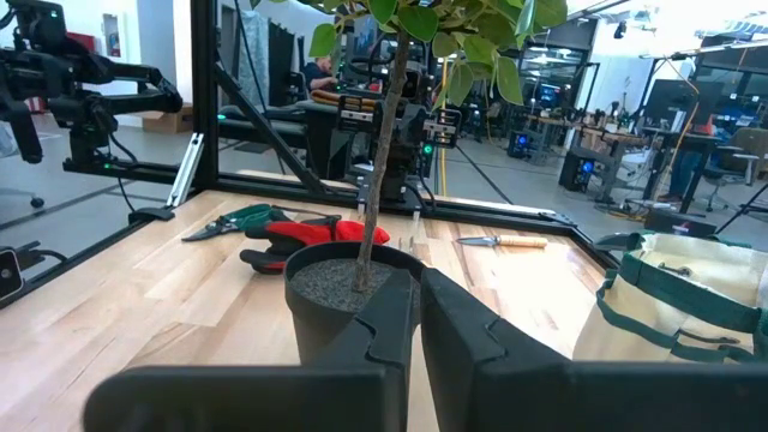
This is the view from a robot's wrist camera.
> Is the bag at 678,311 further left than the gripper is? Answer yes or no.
No.
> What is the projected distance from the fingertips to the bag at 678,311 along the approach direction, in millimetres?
121 mm.
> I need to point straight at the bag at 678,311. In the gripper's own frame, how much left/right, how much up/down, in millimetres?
186 mm right, then 91 mm down.
